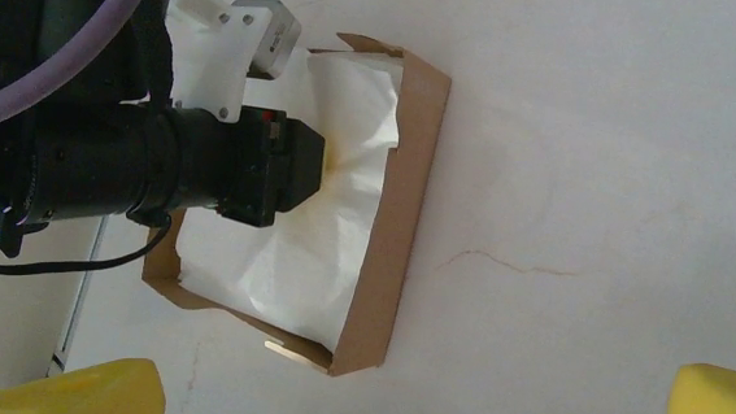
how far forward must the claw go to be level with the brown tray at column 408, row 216 Approximately 22.2 centimeters.
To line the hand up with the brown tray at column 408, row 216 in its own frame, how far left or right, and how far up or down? Left by 0.3 centimeters, down by 8.4 centimeters.
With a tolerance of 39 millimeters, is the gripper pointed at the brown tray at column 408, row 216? No
